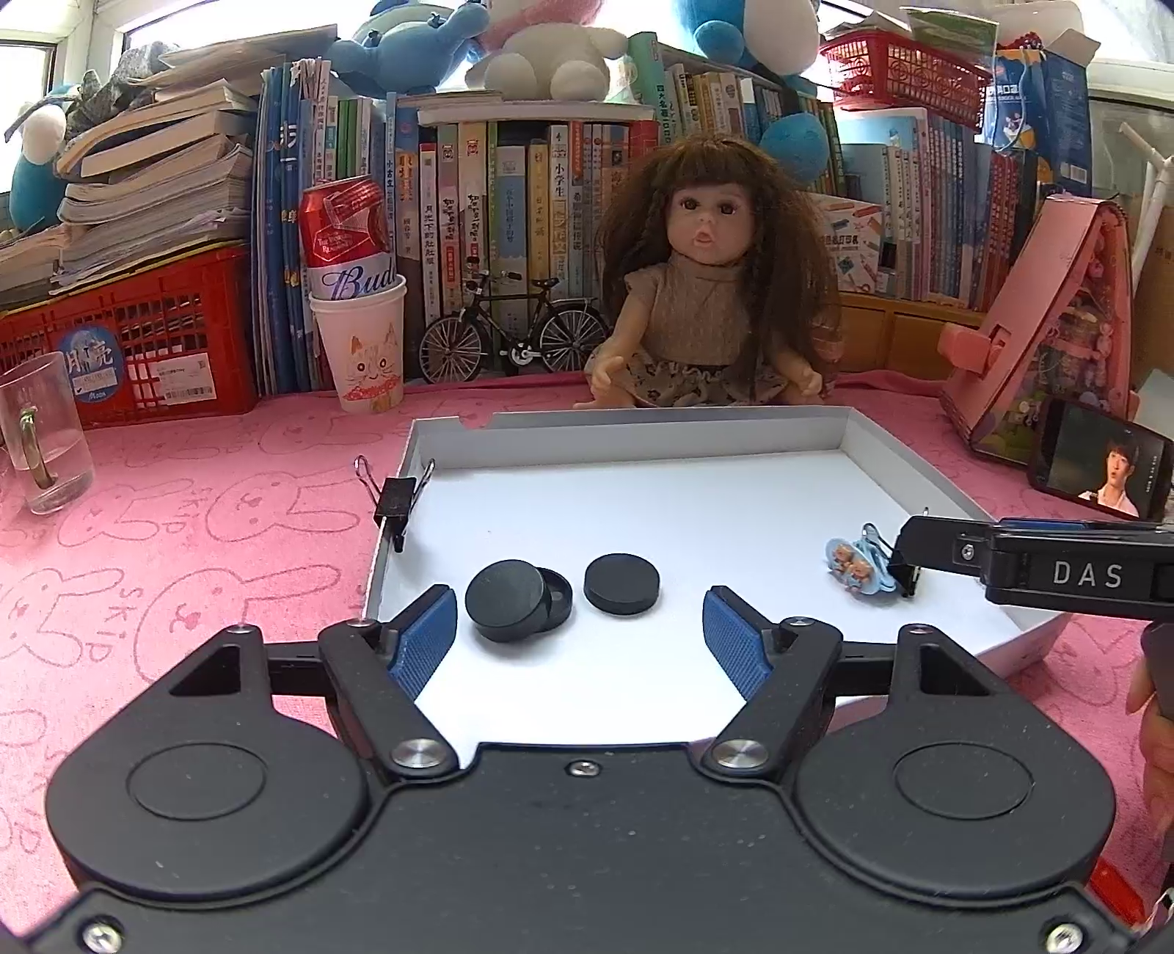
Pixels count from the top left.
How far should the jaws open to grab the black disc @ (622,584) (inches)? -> 1.3 in
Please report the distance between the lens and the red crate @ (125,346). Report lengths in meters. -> 0.367 m
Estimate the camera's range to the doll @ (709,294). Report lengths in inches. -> 15.7 in
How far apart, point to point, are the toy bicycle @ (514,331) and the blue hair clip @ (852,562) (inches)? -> 13.8 in
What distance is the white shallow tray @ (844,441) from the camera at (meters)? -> 0.369 m
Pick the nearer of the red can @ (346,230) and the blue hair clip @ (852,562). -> the blue hair clip
